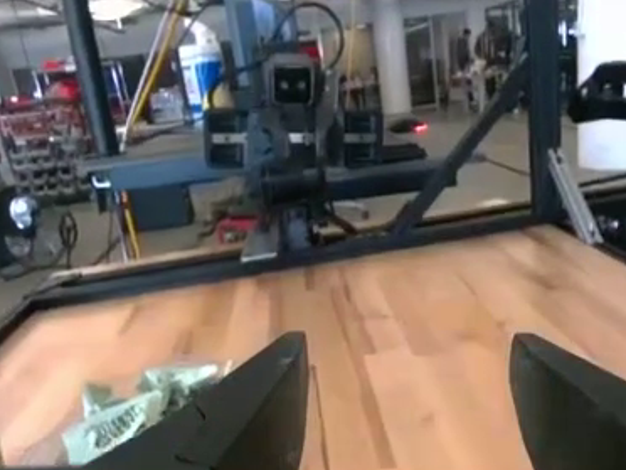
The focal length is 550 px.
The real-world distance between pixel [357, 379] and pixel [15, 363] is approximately 28.6 centimetres.
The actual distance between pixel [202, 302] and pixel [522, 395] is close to 44.2 centimetres.
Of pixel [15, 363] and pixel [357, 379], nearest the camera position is pixel [357, 379].
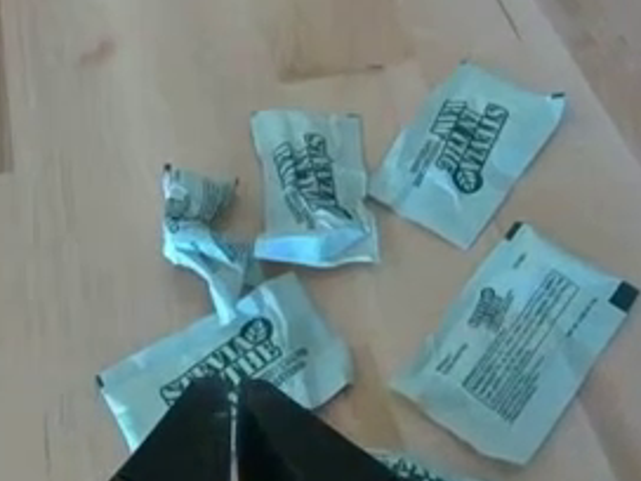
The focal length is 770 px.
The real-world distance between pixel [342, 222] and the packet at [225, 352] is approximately 4.7 centimetres.
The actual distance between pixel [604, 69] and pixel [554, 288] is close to 8.4 centimetres.
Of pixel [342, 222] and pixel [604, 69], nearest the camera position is pixel [342, 222].
